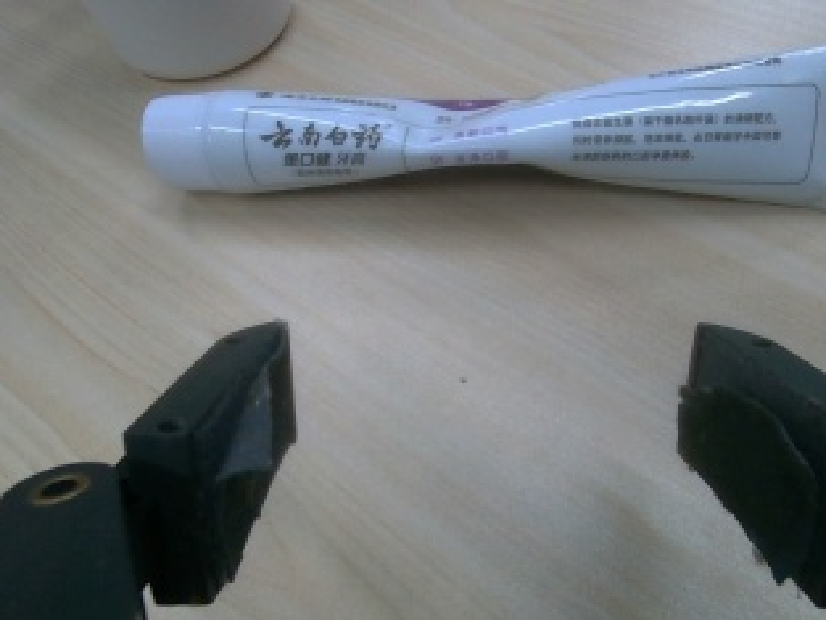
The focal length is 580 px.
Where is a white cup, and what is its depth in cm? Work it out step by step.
Location: (180, 38)
Opposite edges: (112, 39), (275, 39)
Apparent span = 275 - 112 = 163 px
Physical span ≈ 5.6 cm
Depth = focal length · physical span / apparent span = 580 · 5.6 / 163 = 19.9 cm
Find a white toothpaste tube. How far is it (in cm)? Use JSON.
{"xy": [750, 127], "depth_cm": 14.5}
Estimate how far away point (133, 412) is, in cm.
14.4
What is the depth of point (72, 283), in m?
0.17
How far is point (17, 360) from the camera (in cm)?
15.5
